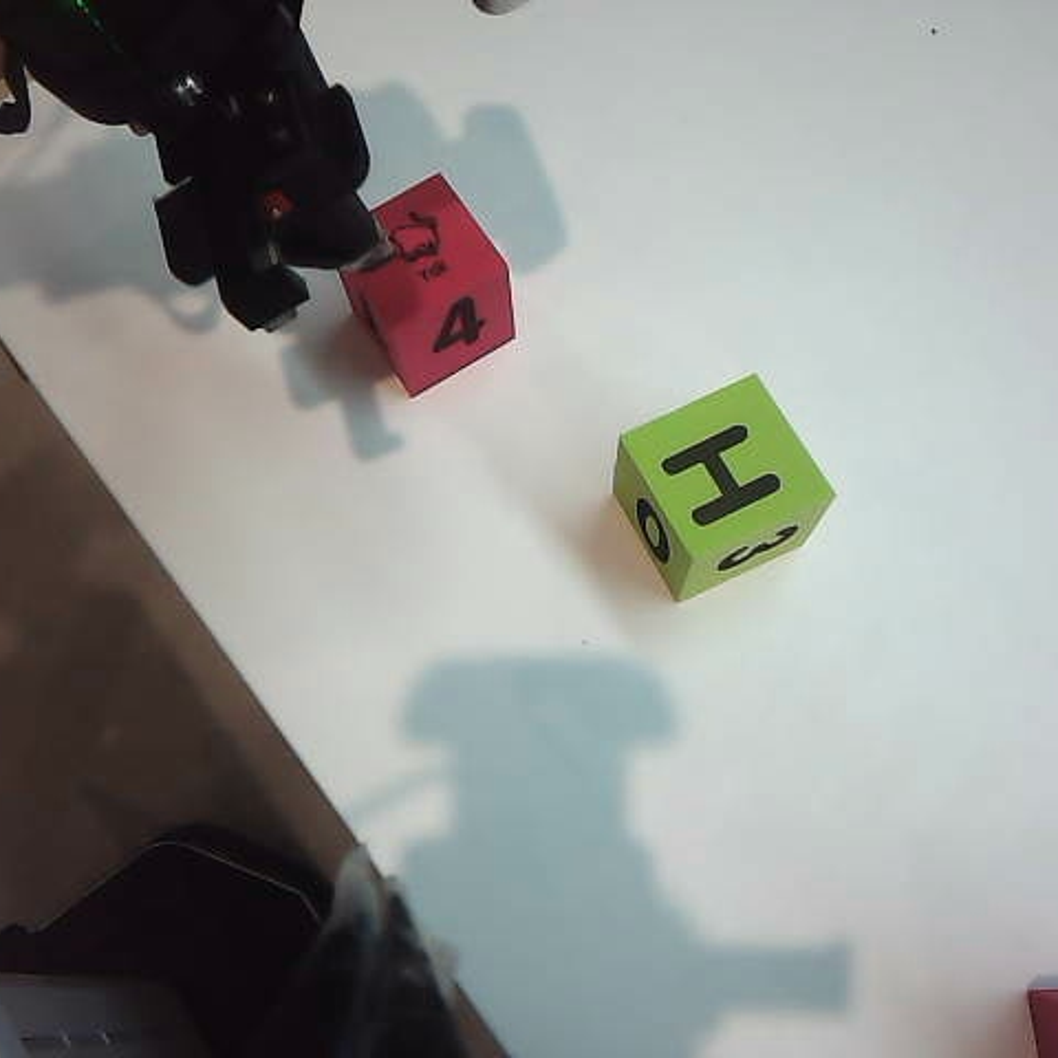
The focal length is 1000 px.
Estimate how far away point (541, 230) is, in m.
0.424
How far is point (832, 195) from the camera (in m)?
0.416
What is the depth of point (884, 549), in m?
0.362
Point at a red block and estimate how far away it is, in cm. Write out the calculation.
Location: (437, 303)
Endpoints: (377, 208), (477, 359)
Apparent size = √((477 - 377)² + (359 - 208)²) = 181 px
Real size ≈ 6.8 cm
Depth = focal length · real size / apparent size = 1000 · 6.8 / 181 = 37.6 cm
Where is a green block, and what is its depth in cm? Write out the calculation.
Location: (719, 486)
Endpoints: (635, 525), (802, 446)
Apparent size = √((802 - 635)² + (525 - 446)²) = 185 px
Real size ≈ 6.3 cm
Depth = focal length · real size / apparent size = 1000 · 6.3 / 185 = 34.1 cm
